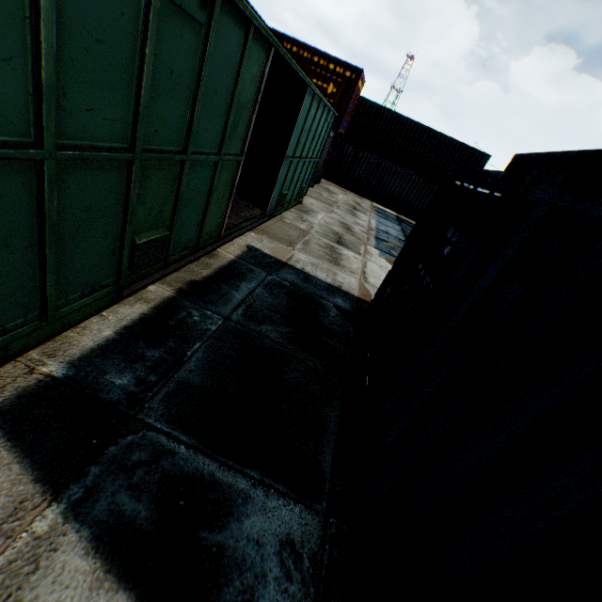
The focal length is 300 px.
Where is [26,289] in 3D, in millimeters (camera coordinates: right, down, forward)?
(-2217, -95, 2434)

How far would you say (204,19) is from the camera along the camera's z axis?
286 centimetres

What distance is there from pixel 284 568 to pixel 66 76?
12.2 ft

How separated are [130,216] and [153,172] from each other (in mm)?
551

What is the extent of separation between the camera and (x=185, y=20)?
2.71 m

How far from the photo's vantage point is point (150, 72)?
2547 mm

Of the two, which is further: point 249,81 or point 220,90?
point 249,81

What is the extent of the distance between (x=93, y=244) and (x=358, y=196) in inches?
878

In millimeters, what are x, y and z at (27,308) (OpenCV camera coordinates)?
(-2287, 59, 2520)

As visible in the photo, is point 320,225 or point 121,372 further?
point 320,225

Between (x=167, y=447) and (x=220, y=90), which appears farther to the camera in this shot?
(x=220, y=90)

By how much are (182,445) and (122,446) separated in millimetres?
464

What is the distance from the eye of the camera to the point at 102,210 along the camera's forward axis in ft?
9.17

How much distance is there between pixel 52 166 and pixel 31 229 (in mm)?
509

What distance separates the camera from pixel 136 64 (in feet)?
8.04

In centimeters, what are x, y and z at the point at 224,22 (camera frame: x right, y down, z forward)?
(-82, -297, 320)

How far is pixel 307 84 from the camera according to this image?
6.54 metres

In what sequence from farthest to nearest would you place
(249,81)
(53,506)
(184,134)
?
(249,81)
(184,134)
(53,506)

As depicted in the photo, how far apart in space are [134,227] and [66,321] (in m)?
1.18

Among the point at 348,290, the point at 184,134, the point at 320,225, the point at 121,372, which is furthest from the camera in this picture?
the point at 320,225

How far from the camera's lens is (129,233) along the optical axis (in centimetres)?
322

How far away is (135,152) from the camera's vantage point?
280 cm

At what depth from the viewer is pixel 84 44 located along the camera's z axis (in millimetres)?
2014
